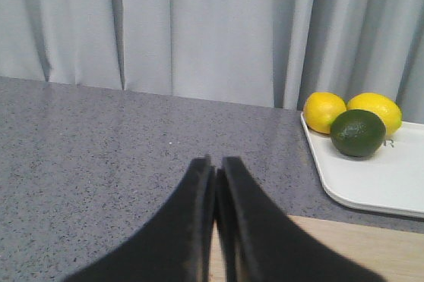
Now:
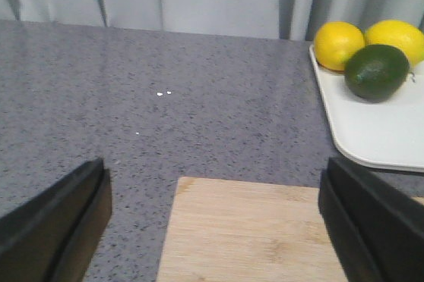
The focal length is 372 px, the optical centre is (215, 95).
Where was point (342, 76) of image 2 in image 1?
[329, 138]
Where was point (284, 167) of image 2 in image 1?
[279, 203]
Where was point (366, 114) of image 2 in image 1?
[350, 167]
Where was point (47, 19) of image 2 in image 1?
[73, 81]
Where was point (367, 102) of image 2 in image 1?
[351, 159]
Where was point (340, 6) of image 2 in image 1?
[326, 82]
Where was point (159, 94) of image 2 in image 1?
[170, 142]
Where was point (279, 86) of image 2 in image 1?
[274, 142]
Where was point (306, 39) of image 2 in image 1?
[298, 109]
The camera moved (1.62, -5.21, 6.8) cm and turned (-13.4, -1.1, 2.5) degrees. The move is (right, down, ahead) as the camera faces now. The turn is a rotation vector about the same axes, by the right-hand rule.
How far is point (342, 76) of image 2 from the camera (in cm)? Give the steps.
Same point in image 1: (329, 138)
Lens distortion: small
Corrected for the turn = (329, 138) rotated by (13.4, 1.1, -2.5) degrees = (337, 45)
Disparity in y = 45 - 76 = -31 px
Pixels from centre = 45 - 95 = -50 px
Depth = (focal length * move down - pixels from centre * move ahead) / disparity = (372 * (-5.21) - (-50) * 6.8) / (-31) = (-1938.12 - (-340)) / (-31) = -1598.12 / (-31) = 51.6 cm
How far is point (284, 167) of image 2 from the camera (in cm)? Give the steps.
Same point in image 1: (279, 203)
Lens distortion: small
Corrected for the turn = (279, 203) rotated by (13.4, 1.1, -2.5) degrees = (286, 110)
Disparity in y = 110 - 167 = -57 px
Pixels from centre = 110 - 95 = 15 px
Depth = (focal length * move down - pixels from centre * move ahead) / disparity = (372 * (-5.21) - 15 * 6.8) / (-57) = (-1938.12 - 102) / (-57) = -2040.12 / (-57) = 35.8 cm
